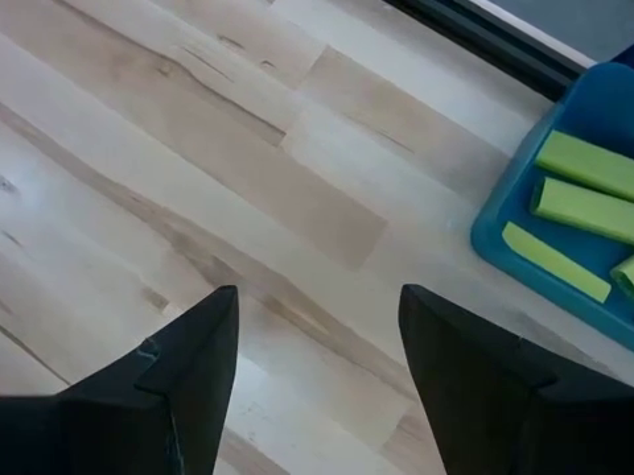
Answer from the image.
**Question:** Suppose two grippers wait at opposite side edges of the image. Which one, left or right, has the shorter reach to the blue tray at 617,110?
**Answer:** right

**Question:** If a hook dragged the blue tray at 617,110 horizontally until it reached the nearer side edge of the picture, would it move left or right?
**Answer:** right

